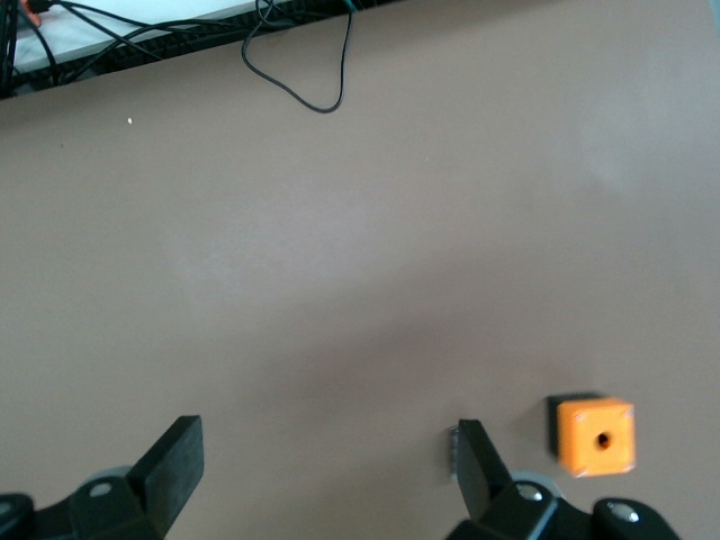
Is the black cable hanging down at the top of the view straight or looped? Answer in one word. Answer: Looped
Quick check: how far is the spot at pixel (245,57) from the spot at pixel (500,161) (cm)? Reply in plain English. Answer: Around 33.6 centimeters.
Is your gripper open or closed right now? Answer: Your gripper is open.
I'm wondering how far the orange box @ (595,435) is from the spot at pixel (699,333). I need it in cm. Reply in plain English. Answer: Roughly 23.1 centimeters in a straight line.
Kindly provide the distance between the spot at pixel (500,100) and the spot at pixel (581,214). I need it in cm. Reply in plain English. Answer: Somewhere around 18.1 centimeters.
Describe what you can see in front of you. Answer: A plain greyish-beige surface fills most of the view, with black cables and a white area along the top left. An orange and black block with a dark hole in its face sits at the lower right. Two black gripper fingers reach in from the bottom edge.
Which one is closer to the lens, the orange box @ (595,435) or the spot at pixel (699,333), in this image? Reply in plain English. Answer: Pretty sure it's the orange box @ (595,435).
